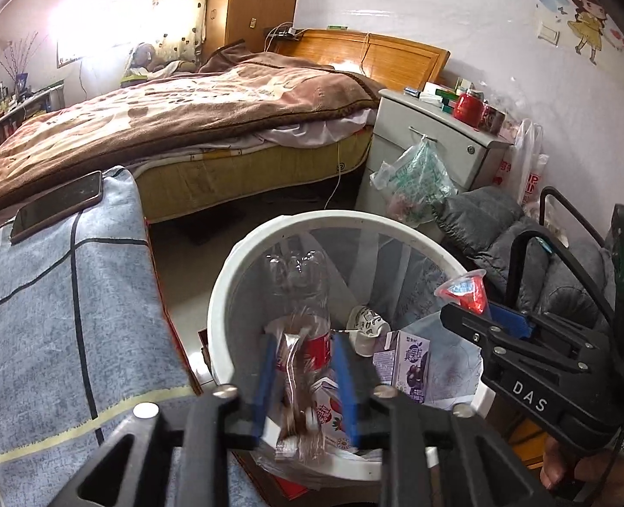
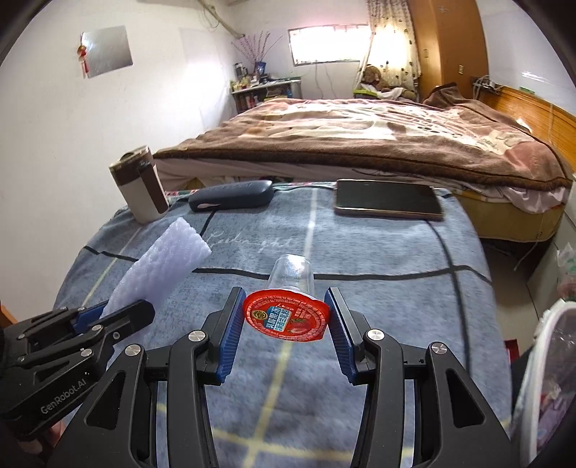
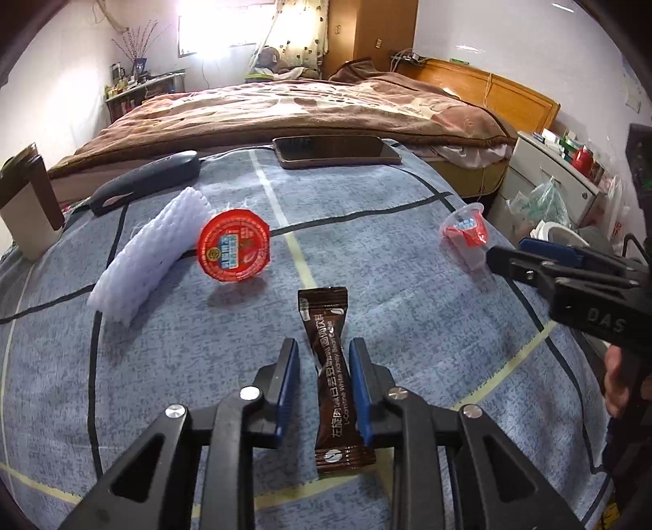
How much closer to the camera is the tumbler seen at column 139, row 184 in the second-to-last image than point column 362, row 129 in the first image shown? 529 mm
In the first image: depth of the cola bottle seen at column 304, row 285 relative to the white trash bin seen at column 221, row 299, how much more 31 mm
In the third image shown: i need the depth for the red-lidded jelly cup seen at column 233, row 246 140 mm
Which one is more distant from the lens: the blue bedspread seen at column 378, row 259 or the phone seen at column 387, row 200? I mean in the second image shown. the phone
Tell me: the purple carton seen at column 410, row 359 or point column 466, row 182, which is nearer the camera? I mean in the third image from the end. the purple carton seen at column 410, row 359
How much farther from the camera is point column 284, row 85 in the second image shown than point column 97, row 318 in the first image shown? 1826 mm
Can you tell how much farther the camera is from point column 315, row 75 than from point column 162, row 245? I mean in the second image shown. 1940 mm
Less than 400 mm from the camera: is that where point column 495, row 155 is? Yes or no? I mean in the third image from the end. no
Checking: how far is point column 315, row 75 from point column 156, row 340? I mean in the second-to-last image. 2829 mm
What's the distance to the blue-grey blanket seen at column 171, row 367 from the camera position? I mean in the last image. 112 mm
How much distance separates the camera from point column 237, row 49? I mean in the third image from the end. 1496 mm
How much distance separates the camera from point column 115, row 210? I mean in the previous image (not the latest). 1067 mm
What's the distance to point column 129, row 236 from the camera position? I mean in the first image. 219 mm
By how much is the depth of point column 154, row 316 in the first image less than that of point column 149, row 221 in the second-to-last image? 181 mm
